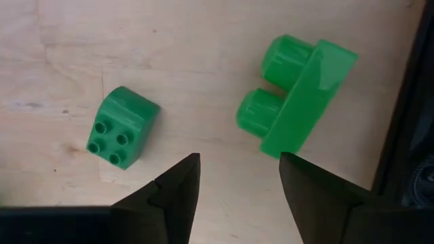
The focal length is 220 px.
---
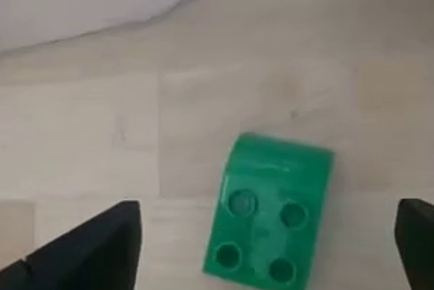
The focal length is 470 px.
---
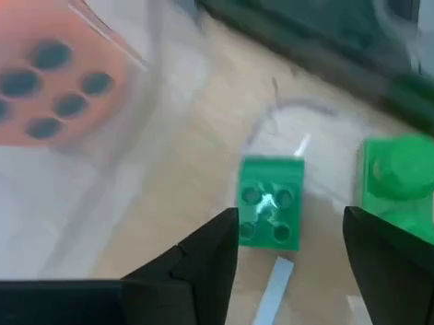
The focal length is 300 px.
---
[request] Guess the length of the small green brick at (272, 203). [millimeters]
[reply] 45 mm.
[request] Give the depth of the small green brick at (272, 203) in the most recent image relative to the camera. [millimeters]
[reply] 138 mm.
